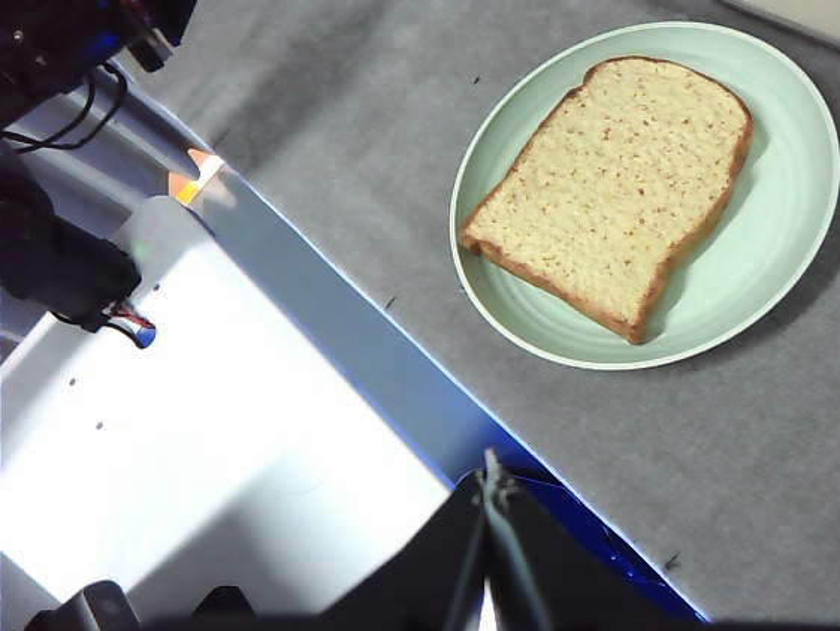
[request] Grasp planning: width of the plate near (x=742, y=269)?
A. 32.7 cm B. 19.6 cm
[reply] B
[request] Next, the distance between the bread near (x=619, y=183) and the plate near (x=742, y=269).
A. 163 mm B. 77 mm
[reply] B
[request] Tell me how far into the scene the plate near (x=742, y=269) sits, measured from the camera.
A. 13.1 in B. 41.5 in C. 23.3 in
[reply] A
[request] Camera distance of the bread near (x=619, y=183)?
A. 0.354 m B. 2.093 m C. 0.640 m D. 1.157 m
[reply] A
